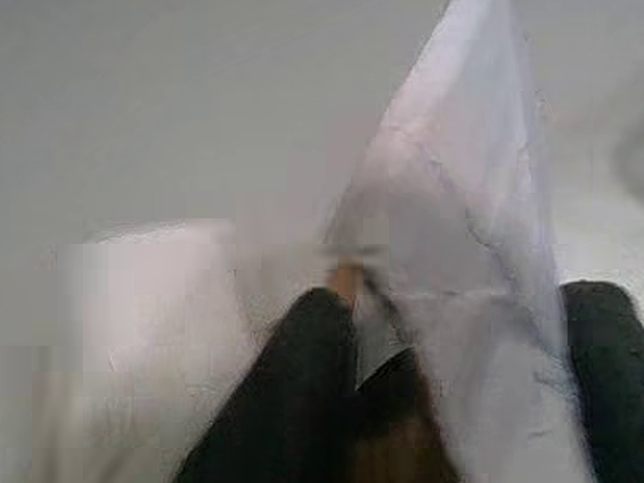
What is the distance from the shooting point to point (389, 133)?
102mm

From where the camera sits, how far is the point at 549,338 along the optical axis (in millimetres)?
79

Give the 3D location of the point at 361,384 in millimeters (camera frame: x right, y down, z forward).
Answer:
(5, 20, 87)

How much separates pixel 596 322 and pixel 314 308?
3.7 centimetres

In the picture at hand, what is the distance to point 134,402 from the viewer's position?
11.9 cm

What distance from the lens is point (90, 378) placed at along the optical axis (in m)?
0.127

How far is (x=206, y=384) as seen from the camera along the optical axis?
4.75 inches

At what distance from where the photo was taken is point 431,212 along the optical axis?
0.098 metres

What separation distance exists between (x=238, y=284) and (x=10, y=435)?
0.174 ft

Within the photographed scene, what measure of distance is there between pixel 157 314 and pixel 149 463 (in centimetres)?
3.7

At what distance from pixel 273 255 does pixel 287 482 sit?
0.274 feet

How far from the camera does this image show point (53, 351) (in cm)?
14.4

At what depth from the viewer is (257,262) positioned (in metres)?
0.145

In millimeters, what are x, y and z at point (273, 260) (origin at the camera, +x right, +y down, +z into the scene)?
(-10, 4, 143)

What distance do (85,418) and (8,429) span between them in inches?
0.96

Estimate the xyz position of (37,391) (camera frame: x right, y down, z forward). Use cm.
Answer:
(-5.8, 3.1, 13.8)

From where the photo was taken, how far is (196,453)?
0.071m
